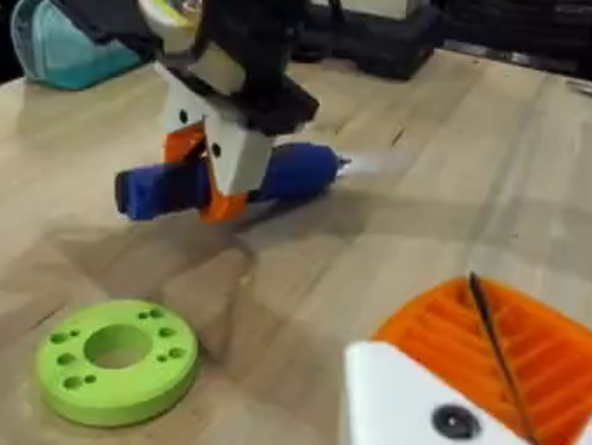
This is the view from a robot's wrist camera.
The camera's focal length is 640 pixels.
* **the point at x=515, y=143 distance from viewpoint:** 707 millimeters
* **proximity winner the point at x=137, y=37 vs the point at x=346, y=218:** the point at x=137, y=37
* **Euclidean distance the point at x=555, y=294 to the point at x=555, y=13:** 1455 millimeters
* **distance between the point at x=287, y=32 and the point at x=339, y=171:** 237 millimeters
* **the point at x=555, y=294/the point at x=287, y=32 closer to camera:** the point at x=287, y=32
